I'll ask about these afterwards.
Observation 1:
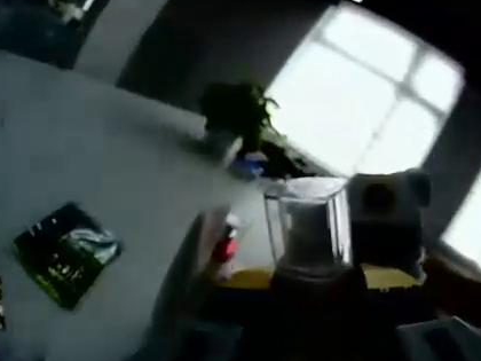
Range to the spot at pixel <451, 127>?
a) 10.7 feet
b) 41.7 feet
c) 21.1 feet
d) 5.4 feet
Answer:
d)
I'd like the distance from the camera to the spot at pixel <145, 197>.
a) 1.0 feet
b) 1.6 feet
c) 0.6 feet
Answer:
b)
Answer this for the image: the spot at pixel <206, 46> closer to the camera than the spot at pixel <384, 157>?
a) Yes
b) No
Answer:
b)
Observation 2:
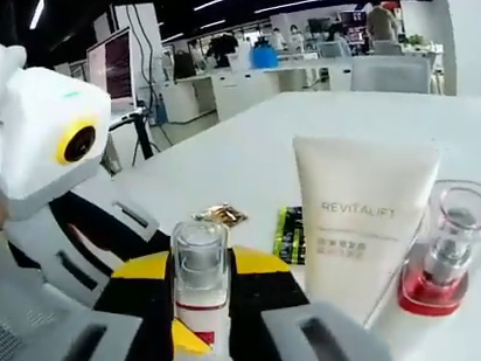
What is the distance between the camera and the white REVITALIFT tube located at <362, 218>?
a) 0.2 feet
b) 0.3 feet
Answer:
b)
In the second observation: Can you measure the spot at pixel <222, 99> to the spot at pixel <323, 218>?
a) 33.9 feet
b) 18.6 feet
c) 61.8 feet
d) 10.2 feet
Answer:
d)
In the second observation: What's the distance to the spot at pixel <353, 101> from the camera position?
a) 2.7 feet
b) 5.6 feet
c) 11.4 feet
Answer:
a)
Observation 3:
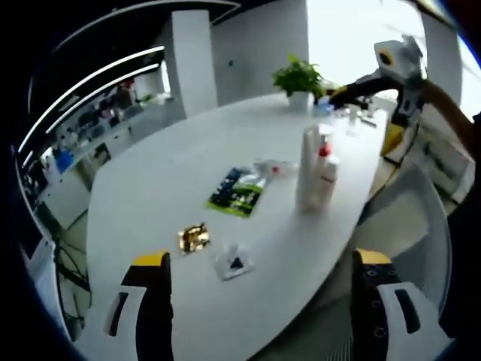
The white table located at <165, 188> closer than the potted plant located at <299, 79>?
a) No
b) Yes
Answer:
b)
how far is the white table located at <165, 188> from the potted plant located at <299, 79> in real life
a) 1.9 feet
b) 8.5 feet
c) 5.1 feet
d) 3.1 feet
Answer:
d)
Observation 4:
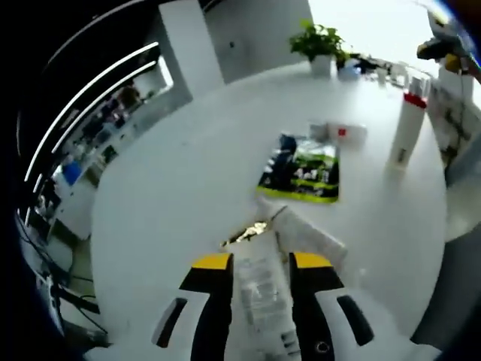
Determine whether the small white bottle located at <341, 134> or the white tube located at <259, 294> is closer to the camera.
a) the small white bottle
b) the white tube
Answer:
b)
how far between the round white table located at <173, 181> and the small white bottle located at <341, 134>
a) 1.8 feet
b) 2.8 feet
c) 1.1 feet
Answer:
c)
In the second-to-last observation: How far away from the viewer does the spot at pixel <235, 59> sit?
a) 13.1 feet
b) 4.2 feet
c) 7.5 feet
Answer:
c)
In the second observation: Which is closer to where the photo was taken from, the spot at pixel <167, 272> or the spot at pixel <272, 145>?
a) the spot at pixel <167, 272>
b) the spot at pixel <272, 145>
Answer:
a)
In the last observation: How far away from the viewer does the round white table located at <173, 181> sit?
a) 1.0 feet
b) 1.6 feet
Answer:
a)
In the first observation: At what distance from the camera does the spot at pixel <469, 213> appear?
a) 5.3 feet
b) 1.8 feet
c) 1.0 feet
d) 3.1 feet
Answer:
a)
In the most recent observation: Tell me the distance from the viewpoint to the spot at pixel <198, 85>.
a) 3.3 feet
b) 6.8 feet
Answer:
b)
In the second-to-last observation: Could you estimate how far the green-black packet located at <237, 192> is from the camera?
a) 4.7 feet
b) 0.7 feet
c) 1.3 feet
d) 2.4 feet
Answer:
c)
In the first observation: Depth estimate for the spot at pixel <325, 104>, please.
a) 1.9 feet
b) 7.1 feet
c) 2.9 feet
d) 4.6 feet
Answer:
b)
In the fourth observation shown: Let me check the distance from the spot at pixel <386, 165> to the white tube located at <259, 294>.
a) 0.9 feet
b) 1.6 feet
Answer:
a)
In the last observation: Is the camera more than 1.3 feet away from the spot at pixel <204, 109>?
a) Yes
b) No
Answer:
a)
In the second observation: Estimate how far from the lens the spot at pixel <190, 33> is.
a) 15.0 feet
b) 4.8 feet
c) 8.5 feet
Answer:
a)
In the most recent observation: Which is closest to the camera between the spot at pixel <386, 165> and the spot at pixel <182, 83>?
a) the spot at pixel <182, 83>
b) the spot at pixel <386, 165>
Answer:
b)
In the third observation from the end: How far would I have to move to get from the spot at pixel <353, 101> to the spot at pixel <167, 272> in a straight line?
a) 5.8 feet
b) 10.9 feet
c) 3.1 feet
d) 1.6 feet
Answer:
c)
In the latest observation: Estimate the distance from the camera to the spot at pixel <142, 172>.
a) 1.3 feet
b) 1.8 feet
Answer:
a)
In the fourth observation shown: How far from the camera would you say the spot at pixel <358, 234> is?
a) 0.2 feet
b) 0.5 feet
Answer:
b)
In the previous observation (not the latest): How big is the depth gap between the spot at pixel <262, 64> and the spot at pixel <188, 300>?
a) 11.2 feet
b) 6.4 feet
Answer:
b)
